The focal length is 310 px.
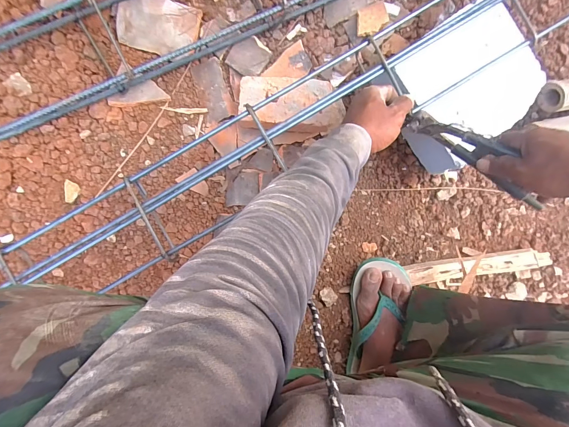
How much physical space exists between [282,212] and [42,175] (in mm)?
536

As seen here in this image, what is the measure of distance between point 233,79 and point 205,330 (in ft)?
1.680

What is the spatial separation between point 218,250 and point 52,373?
12.3 cm

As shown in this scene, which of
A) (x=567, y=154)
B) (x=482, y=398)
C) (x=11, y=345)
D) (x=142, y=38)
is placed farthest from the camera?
(x=142, y=38)

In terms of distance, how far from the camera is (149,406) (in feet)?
0.477

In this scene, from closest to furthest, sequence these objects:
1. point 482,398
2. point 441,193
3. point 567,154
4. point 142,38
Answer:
1. point 482,398
2. point 567,154
3. point 142,38
4. point 441,193

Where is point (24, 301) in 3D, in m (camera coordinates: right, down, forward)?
(-0.177, 0.060, 0.209)

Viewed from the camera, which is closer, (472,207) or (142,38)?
(142,38)

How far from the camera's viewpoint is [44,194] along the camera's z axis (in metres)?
0.573

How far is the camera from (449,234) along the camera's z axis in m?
0.632

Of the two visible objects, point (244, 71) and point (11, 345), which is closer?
point (11, 345)

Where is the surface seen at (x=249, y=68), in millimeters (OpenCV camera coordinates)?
(-64, -265, 578)

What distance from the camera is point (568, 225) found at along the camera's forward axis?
65.1cm

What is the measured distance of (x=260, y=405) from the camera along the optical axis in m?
0.184

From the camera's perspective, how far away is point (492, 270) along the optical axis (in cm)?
61.3

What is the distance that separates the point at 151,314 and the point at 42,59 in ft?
2.001

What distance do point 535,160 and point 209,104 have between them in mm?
504

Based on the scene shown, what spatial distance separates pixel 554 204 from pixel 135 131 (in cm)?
85.2

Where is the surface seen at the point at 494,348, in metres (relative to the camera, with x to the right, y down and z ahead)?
(0.223, 0.143, 0.332)

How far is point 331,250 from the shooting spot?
621 mm

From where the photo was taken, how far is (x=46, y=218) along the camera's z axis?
1.885 ft

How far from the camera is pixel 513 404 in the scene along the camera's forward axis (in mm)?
262
